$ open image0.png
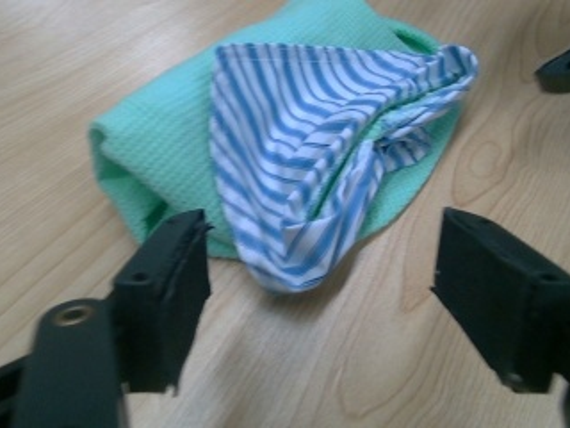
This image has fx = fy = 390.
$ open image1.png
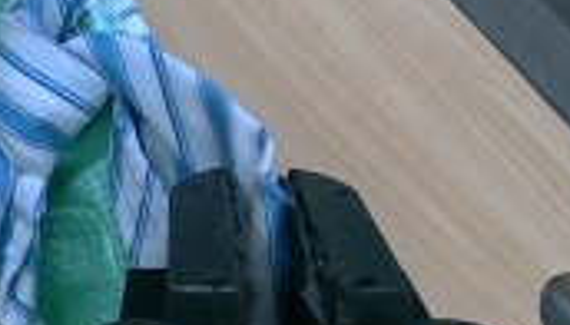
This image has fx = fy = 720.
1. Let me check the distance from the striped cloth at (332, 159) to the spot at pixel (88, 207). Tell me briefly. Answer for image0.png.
4.2 inches
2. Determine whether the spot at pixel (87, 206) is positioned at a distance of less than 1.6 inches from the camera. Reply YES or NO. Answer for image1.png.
NO.
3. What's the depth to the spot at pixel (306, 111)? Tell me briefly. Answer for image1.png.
Roughly 12.4 inches.
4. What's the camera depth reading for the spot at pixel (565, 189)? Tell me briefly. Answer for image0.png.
I'd estimate 6.8 inches.
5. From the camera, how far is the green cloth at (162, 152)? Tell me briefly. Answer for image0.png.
Looks like 5.9 inches.
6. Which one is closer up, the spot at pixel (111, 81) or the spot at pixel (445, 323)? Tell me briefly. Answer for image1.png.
The spot at pixel (445, 323) is the nearer one.
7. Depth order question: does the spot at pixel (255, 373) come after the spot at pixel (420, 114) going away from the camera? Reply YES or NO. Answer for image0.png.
NO.
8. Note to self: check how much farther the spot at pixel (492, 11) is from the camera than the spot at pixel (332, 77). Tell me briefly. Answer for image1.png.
Just about 39.0 inches.
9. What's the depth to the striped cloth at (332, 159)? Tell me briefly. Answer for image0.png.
Looks like 6.0 inches.
